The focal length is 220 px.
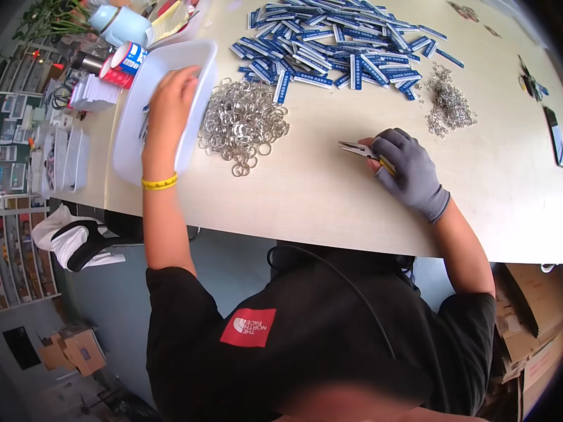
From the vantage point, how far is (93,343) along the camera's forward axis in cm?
174.6

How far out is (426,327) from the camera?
204 mm

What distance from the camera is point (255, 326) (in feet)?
0.787

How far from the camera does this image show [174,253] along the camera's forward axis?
0.311 meters

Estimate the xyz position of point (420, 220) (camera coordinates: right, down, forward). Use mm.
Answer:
(234, 14, 310)

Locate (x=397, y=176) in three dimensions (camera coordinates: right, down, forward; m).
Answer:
(0.161, -0.048, 0.266)

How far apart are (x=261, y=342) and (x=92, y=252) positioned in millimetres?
885

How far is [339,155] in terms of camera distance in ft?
1.154

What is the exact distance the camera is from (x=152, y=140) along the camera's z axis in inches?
9.92

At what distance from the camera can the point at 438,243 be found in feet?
0.980

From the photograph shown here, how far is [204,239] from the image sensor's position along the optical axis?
46.94 inches

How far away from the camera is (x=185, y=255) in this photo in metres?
0.345

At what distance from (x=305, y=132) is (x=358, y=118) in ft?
0.325

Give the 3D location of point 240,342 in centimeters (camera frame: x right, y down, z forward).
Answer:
(-4.4, 15.1, 21.2)
